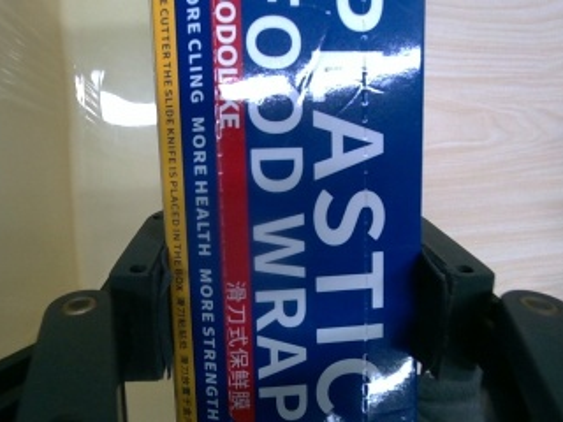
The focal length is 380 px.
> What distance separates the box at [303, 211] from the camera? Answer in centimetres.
Close to 7.6 centimetres.
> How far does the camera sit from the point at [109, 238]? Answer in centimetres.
I'd say 29.2 centimetres.
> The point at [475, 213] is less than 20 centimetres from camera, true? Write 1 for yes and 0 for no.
0
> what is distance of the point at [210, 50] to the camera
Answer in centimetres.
6.8 centimetres or so.
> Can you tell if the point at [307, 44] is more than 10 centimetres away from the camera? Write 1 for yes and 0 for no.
0
